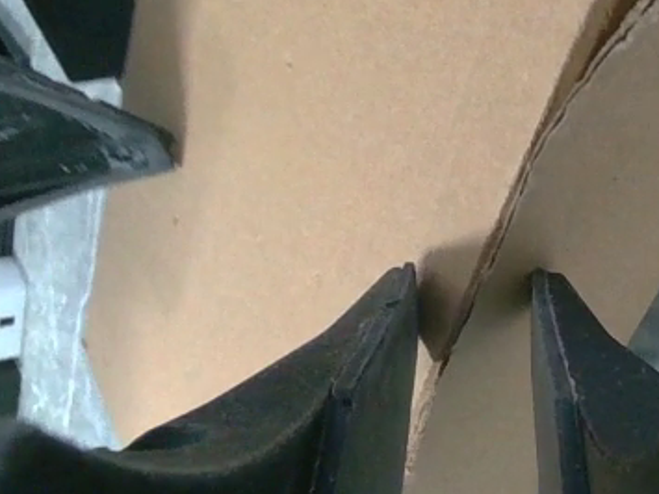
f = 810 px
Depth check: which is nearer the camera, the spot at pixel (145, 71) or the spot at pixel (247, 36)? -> It looks like the spot at pixel (247, 36) is nearer.
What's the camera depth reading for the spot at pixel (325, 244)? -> Estimated at 18.4 centimeters.
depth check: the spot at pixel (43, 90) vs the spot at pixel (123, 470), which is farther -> I think the spot at pixel (43, 90).
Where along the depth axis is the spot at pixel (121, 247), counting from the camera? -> Around 30.2 centimeters.
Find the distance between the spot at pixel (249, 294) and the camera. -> About 22.0 centimeters.
